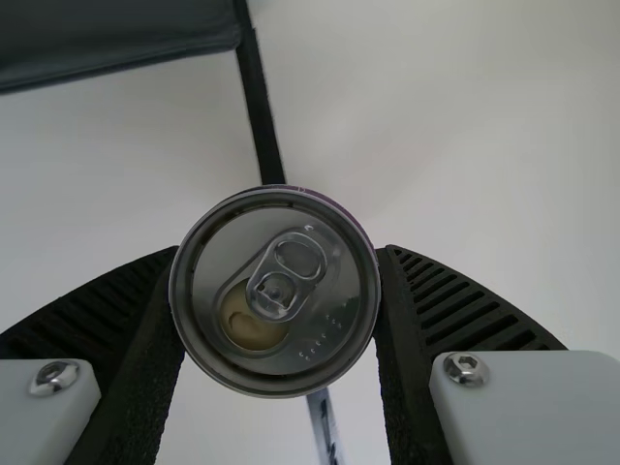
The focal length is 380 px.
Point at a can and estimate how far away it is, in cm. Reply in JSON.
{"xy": [274, 291], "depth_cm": 9.4}
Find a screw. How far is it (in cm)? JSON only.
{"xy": [461, 373], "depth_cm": 6.3}
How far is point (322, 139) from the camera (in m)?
0.299
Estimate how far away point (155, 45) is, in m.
0.282
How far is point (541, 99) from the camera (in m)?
0.302
